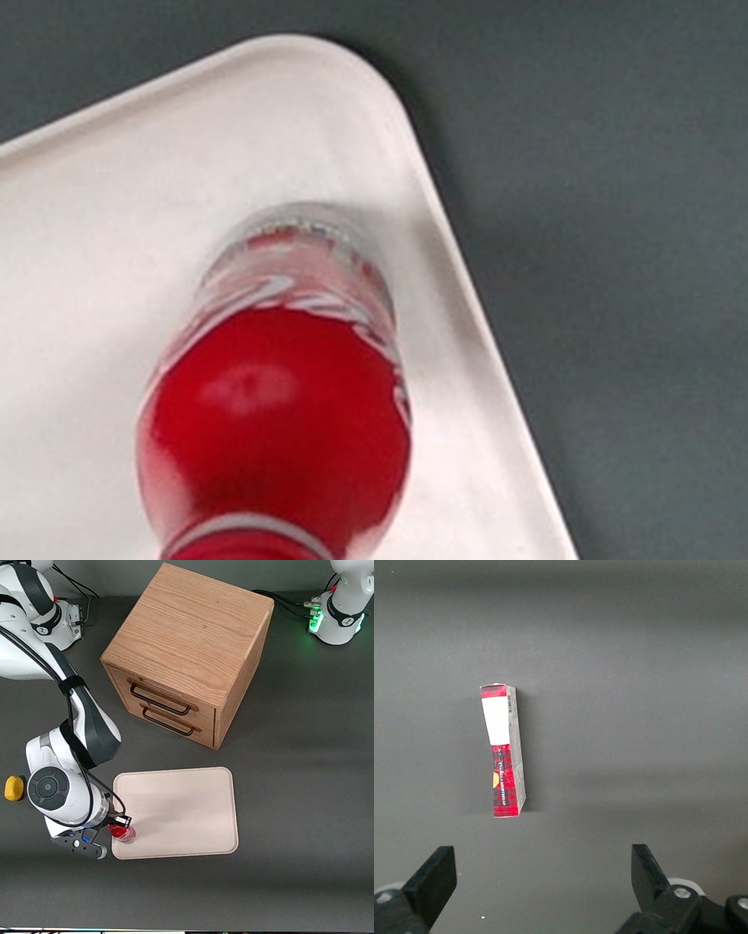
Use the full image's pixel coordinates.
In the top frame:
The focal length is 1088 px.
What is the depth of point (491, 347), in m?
0.304
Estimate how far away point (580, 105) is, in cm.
29.8
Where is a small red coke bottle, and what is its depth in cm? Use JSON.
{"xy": [271, 412], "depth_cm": 17.3}
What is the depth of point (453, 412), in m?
0.309
